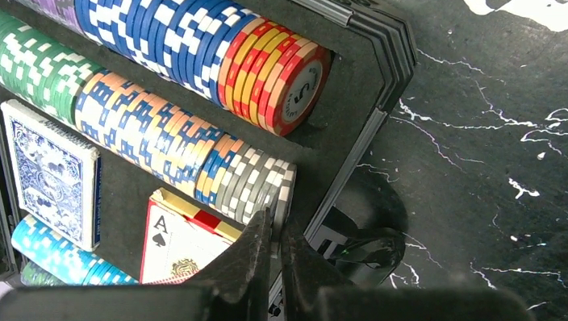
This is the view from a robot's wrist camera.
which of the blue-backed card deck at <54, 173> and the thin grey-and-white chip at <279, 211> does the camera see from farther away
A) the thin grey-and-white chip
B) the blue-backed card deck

B

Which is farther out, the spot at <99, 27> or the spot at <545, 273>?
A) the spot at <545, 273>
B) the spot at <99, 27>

A

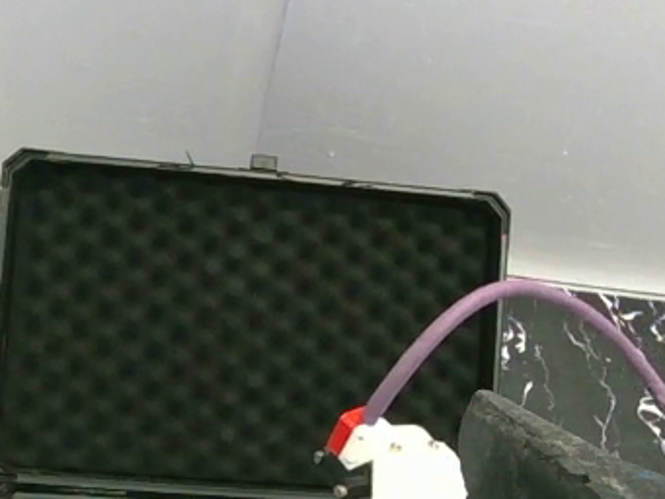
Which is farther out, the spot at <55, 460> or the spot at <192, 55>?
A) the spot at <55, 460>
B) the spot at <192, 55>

B

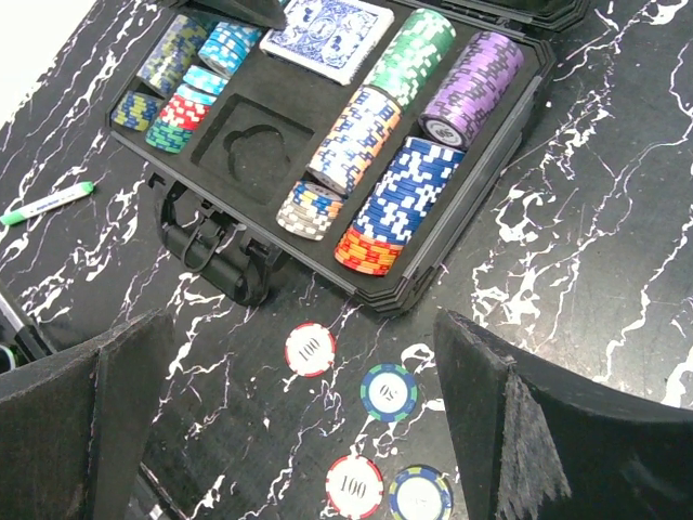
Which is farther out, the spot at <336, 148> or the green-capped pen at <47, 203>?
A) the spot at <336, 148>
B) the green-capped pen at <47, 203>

B

